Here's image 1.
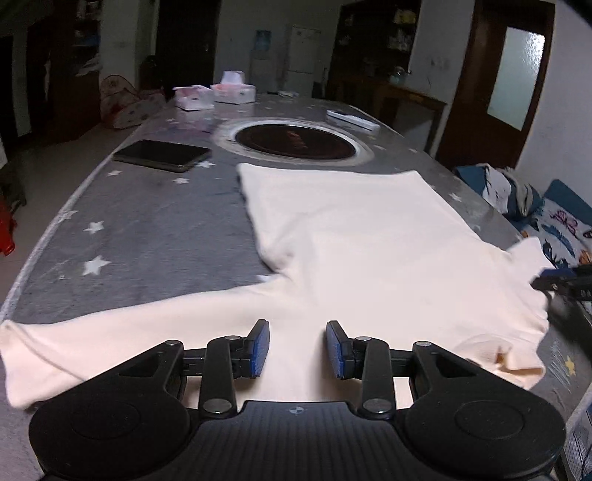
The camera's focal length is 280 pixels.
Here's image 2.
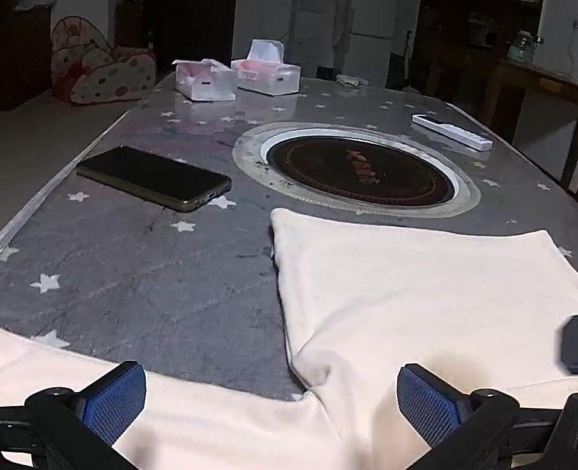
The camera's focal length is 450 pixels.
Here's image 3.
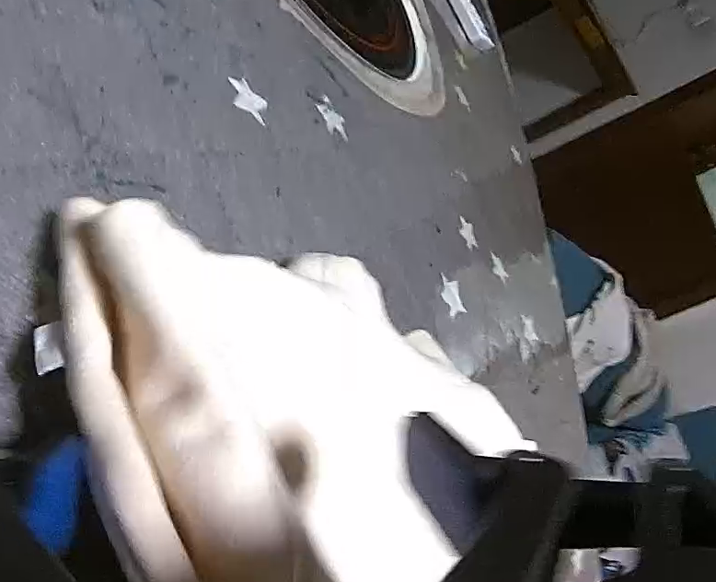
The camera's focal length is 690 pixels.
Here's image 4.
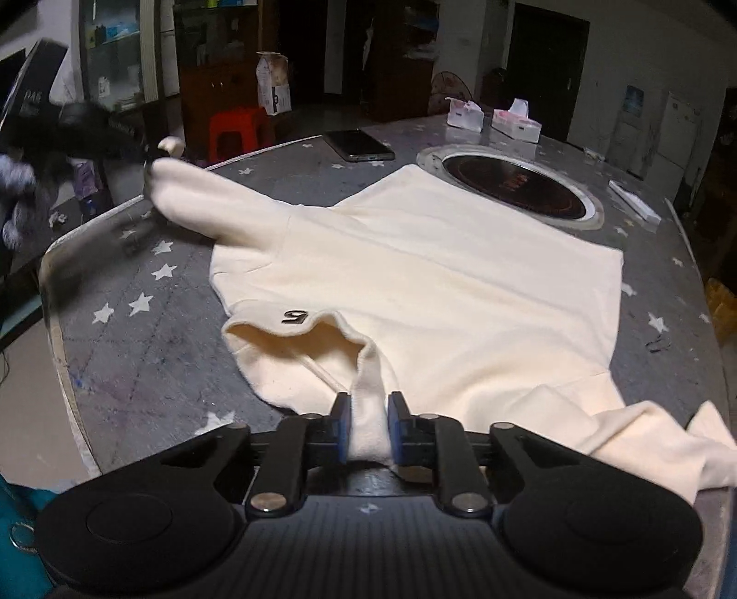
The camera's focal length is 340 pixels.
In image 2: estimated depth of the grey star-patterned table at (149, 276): 30.0 cm
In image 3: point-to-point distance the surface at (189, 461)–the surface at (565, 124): 271.0 cm
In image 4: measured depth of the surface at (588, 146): 343.2 cm
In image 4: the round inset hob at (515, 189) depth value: 43.9 cm
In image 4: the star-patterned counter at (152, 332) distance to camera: 20.0 cm
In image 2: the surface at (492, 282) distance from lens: 33.2 cm
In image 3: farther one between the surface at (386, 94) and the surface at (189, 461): the surface at (386, 94)
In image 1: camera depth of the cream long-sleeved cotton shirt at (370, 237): 26.2 cm
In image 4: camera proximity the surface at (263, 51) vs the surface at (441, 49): the surface at (263, 51)
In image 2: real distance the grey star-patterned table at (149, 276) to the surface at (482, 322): 23.4 cm
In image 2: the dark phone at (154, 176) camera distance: 42.6 cm
